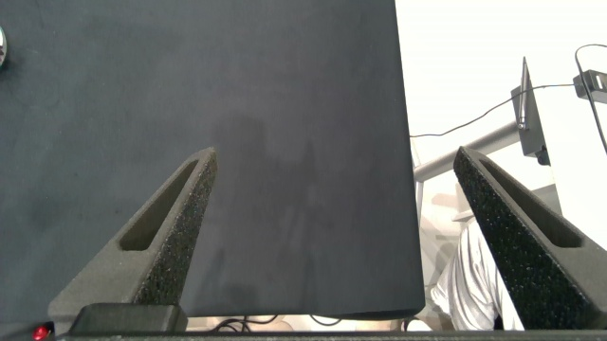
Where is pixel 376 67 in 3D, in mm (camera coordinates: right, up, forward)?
(106, 160, 475)

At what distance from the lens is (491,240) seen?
99 mm

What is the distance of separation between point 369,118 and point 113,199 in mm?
336

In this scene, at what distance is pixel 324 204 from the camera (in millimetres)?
390

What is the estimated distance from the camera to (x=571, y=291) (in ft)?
0.225

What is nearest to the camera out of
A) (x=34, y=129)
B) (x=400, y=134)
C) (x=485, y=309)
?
(x=34, y=129)

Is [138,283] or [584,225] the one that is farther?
[584,225]

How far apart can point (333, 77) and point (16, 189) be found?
15.43 inches

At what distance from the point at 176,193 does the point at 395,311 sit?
1.171 ft

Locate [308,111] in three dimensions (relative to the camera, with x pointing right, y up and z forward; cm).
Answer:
(0.1, 8.2, 42.2)

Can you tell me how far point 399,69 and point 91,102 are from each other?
0.425 metres

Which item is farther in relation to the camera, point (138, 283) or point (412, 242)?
point (412, 242)

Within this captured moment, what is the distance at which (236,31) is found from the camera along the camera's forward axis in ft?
1.408

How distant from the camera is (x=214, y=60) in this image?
0.408 meters

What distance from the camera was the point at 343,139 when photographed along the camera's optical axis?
0.424 metres

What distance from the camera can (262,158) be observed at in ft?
1.267

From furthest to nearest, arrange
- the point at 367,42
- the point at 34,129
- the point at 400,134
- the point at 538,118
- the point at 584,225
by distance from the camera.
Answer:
the point at 538,118 > the point at 584,225 > the point at 367,42 > the point at 400,134 > the point at 34,129

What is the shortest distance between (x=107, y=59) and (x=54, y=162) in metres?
0.138

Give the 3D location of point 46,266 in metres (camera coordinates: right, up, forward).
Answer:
(-0.253, -0.093, 0.297)

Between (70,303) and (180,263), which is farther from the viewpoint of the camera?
(180,263)

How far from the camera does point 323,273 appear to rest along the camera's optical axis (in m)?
0.365

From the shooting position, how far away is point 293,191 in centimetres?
38.5

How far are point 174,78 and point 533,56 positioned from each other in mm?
727
